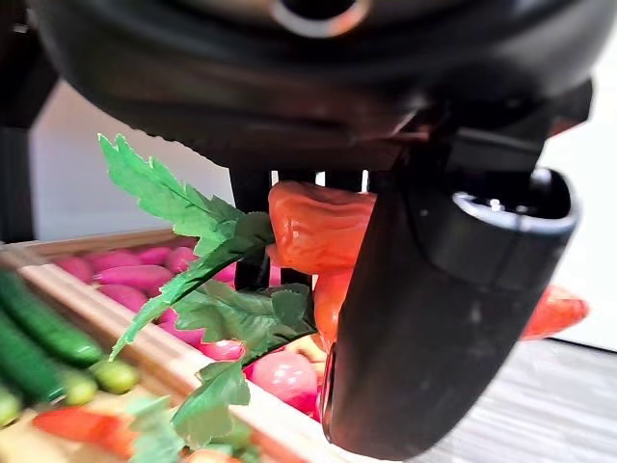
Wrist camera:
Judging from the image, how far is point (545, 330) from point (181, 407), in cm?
13.9 cm.
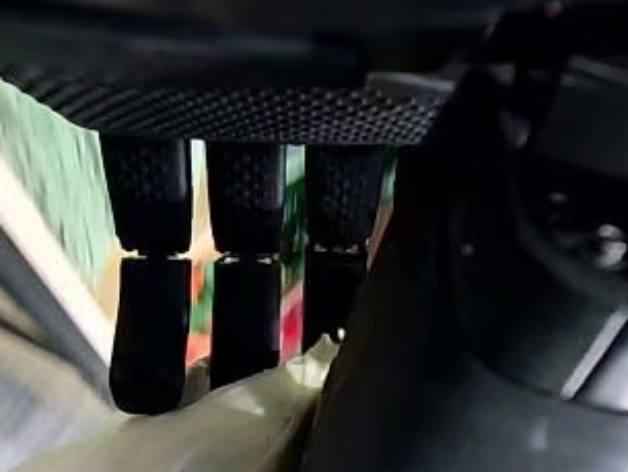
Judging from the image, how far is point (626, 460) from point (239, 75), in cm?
5.3 cm.
